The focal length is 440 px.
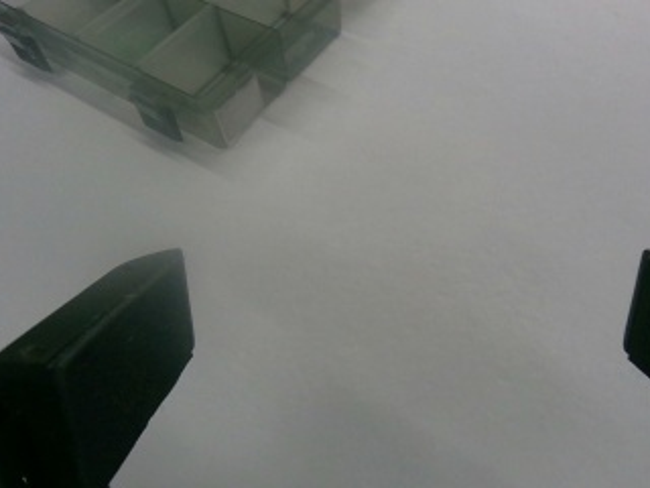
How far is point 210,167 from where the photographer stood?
25.8 centimetres

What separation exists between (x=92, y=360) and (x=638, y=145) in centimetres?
28.4

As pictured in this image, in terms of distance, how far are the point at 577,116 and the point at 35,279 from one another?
312mm

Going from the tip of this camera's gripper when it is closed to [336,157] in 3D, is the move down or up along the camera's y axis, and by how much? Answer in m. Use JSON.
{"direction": "up", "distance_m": 0.056}

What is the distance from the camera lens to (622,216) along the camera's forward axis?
0.218m

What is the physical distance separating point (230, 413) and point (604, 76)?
0.955 feet

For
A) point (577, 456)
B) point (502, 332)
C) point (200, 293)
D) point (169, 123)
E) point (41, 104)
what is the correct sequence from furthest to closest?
point (41, 104) → point (169, 123) → point (200, 293) → point (502, 332) → point (577, 456)

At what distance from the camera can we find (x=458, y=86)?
271 millimetres

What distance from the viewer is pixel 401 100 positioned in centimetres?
27.0

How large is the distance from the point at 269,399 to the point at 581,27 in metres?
0.310

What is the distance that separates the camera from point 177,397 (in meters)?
0.199

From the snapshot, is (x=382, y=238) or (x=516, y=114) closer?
(x=382, y=238)

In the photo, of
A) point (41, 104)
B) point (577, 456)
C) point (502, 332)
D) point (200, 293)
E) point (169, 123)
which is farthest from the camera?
point (41, 104)

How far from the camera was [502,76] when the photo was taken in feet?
0.893

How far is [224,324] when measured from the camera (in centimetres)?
21.3

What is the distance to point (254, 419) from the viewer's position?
0.191 metres

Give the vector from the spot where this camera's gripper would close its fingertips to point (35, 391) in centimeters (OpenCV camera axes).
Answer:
(-5.5, 1.2, -5.3)

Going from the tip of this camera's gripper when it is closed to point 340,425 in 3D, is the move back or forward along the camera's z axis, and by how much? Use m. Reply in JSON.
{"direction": "forward", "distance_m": 0.075}

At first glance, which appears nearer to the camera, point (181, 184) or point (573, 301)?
point (573, 301)

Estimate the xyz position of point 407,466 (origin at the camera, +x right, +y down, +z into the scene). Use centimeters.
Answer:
(3.3, 9.0, 17.6)

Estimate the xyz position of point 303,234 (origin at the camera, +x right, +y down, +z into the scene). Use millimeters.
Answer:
(-11, -5, 232)

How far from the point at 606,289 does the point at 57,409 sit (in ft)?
0.723

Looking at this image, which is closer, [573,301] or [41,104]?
[573,301]

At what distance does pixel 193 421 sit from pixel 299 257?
0.288 feet

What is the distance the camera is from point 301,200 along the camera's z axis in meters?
0.242

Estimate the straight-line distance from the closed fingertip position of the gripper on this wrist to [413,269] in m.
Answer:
0.108

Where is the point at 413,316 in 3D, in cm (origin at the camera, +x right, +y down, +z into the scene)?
(4.2, 3.4, 20.5)
